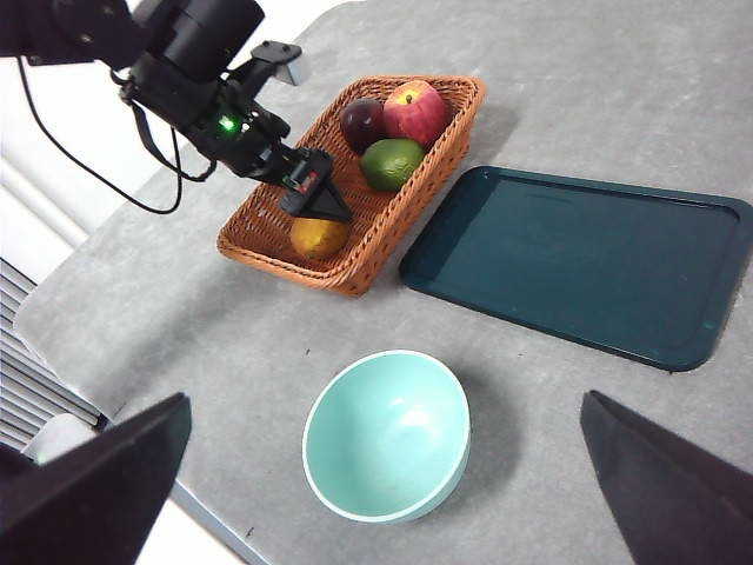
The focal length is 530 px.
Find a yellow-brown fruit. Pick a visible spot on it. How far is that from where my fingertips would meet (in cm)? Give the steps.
Where the fingertips would meet: pixel (390, 408), depth ≈ 12.3 cm
Yellow-brown fruit: pixel (319, 236), depth ≈ 53.2 cm
Ahead = object depth - fingertip depth = 53.2 - 12.3 = 40.9 cm
Right of the fingertips ≈ -6.8 cm
Down from the fingertips ≈ -7.5 cm
Total distance = √(ahead² + right² + down²) = √(40.9² + (-6.8)² + (-7.5)²) = 42.1 cm
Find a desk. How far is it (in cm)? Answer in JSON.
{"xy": [588, 71], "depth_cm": 60.4}
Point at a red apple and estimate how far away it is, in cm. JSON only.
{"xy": [414, 112], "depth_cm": 54.9}
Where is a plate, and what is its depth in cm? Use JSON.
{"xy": [577, 265], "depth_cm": 44.4}
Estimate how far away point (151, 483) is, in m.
0.105
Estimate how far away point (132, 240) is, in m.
0.734
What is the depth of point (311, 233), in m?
0.533
